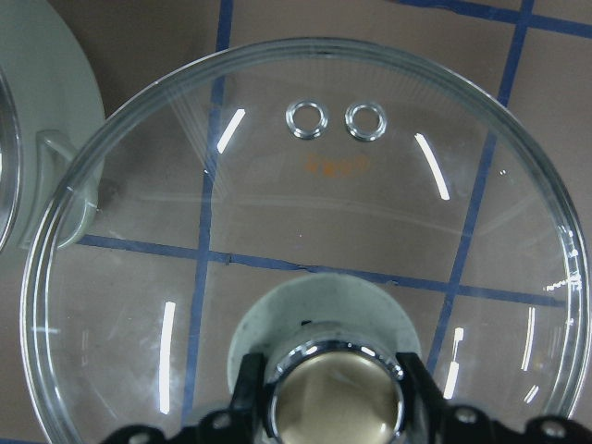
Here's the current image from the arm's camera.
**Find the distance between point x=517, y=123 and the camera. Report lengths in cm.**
approximately 18.2 cm

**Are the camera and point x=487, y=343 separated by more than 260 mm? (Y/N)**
Y

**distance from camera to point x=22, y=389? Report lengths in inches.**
approximately 16.9 in

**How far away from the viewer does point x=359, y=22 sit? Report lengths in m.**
approximately 0.340 m

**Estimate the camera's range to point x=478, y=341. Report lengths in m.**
approximately 0.384 m

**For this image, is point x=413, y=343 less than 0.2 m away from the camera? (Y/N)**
Y

